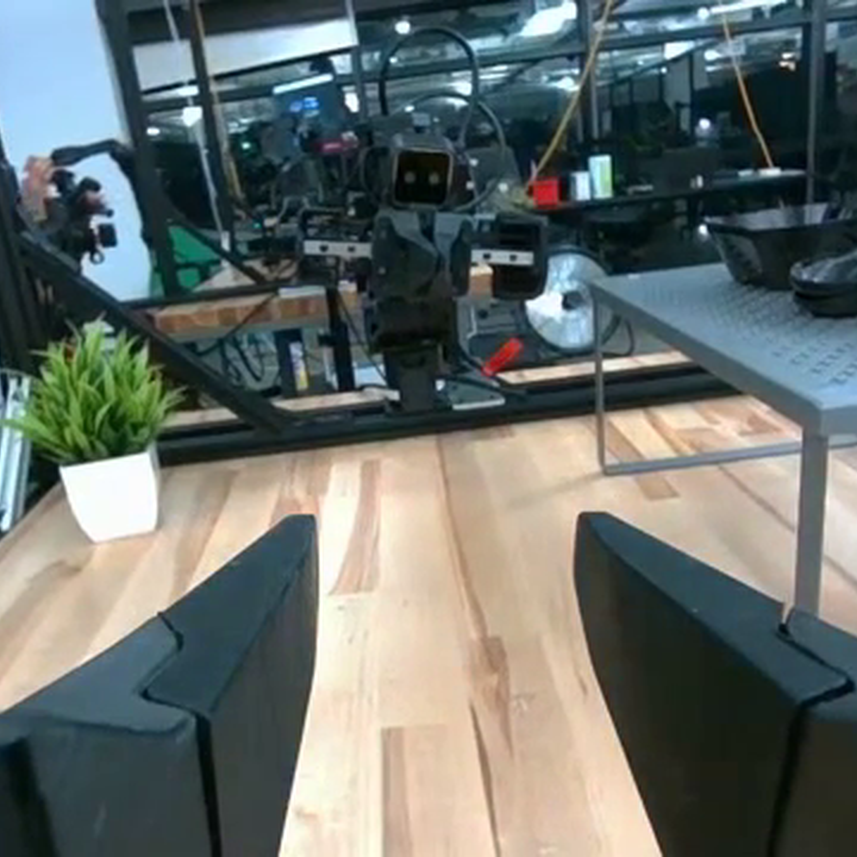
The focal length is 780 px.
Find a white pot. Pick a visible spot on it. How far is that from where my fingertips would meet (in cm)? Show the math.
Where the fingertips would meet: pixel (465, 555), depth ≈ 10.9 cm
White pot: pixel (110, 489), depth ≈ 59.4 cm
Ahead = object depth - fingertip depth = 59.4 - 10.9 = 48.5 cm
Right of the fingertips ≈ -22.6 cm
Down from the fingertips ≈ 3.2 cm
Straight-line distance = √(ahead² + right² + down²) = √(48.5² + (-22.6)² + 3.2²) = 53.6 cm
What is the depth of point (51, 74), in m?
3.531
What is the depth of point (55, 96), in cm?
355.6
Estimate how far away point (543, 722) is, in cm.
35.8
